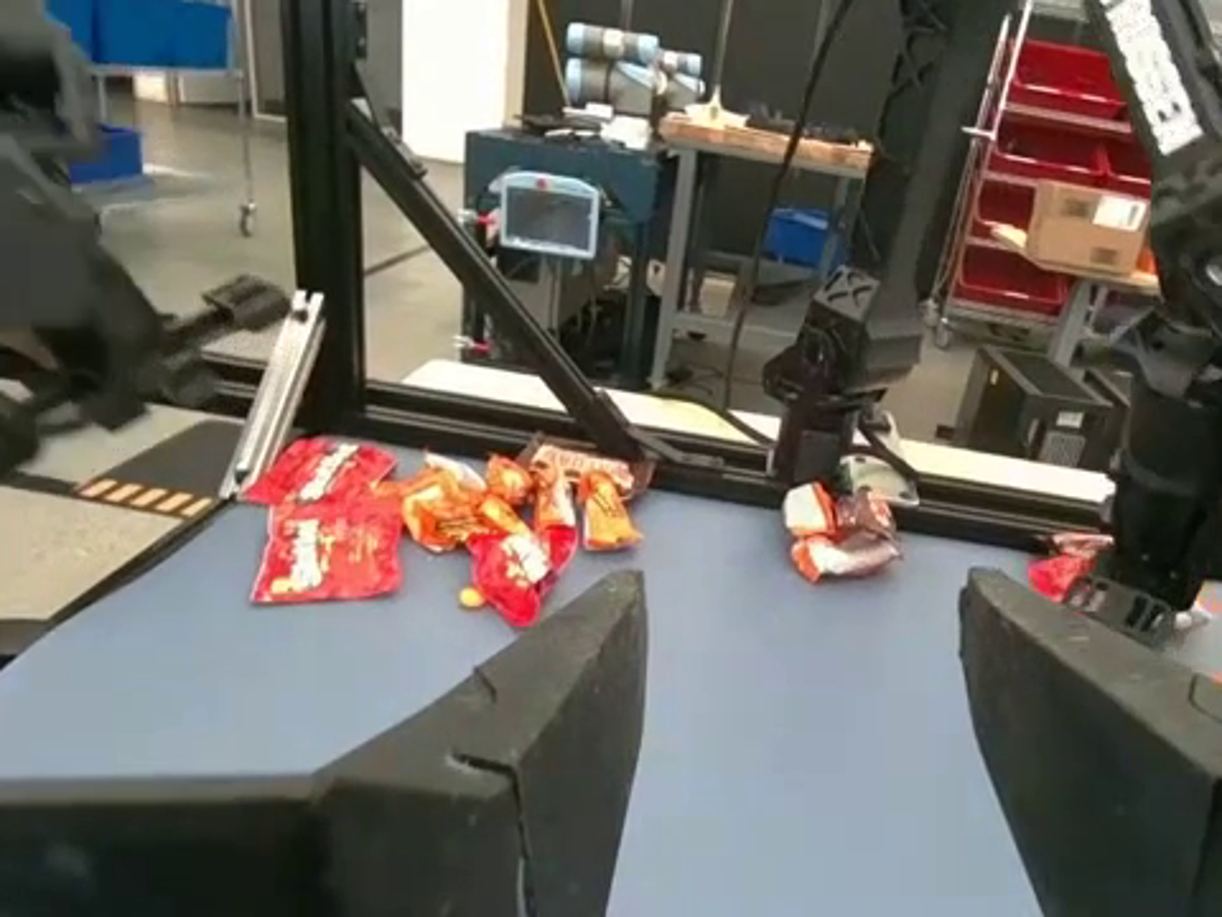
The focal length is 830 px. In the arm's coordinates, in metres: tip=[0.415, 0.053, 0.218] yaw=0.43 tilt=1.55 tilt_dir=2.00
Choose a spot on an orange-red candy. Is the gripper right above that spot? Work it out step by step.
Orange-red candy: at (612, 536)
Spot straight below the gripper: below the image
Offset right in the image ≈ -0.063 m
Offset up in the image ≈ 0.370 m
Image right, in the arm's axes = (cos(yaw), sin(yaw)) = (cos(0.43), sin(0.43)) = (0.909, 0.417)
Image up, in the arm's axes = (-sin(yaw), cos(yaw)) = (-0.417, 0.909)
Move = offset right · image right + offset up · image up = -0.063 · (0.909, 0.417) + 0.370 · (-0.417, 0.909) = (-0.212, 0.310) m
Target = tip + move = (0.415, 0.053) + (-0.212, 0.310) = (0.203, 0.363) m
Length of the move = √((-0.212)² + 0.310²) = 0.376 m
Lined up (within 0.02 m)? 0.376 ≥ 0.02, so no
